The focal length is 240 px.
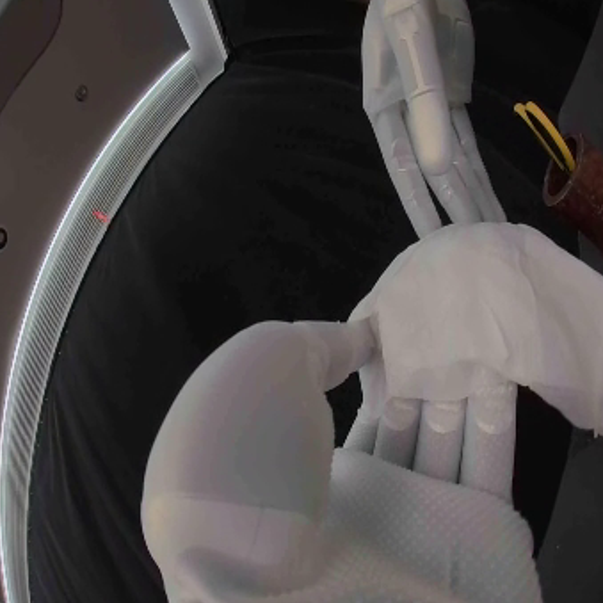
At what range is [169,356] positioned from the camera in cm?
67.2

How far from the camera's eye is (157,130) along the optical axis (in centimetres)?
105.7

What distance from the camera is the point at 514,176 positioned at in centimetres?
52.6

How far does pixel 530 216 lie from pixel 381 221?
447mm

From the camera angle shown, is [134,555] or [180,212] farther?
[180,212]

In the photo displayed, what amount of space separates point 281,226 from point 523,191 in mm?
737

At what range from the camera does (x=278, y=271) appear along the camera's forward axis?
0.66 m

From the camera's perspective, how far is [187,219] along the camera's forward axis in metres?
0.83

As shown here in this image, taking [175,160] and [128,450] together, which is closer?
[128,450]

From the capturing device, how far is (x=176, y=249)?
31.36 inches

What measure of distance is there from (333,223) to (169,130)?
1.07 metres

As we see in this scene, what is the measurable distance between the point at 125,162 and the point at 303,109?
88.0cm

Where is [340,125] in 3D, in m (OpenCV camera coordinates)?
(0.130, -0.511, 0.792)

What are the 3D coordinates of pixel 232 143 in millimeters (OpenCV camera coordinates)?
(-286, -520, 908)

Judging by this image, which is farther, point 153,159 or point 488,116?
point 153,159

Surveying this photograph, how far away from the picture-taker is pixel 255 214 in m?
0.75

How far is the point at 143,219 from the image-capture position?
36.09 inches
